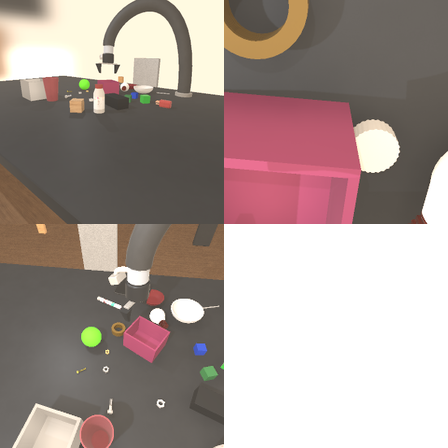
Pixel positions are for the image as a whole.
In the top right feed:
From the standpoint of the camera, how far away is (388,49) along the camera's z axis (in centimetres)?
19.2

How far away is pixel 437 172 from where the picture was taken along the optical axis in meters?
0.19

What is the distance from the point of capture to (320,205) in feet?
0.74

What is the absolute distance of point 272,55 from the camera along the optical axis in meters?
0.17

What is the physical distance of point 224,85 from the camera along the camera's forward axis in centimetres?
19.6

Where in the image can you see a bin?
(246, 217)

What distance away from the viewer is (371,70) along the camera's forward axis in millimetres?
196

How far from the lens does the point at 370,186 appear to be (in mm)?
225

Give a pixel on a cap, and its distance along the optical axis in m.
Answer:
(376, 145), 0.199 m
